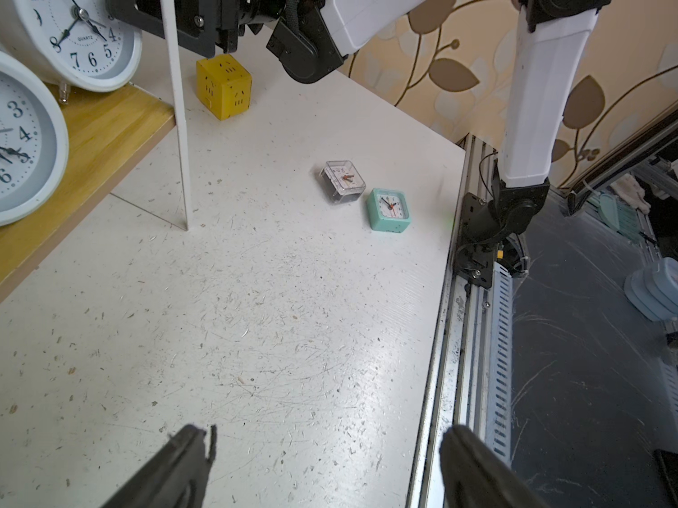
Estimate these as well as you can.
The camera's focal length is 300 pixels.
end effector to the mint-green clock seen at (388, 212) axial: 400 mm
side shift to align with the mint-green clock seen at (388, 212): right by 100 mm
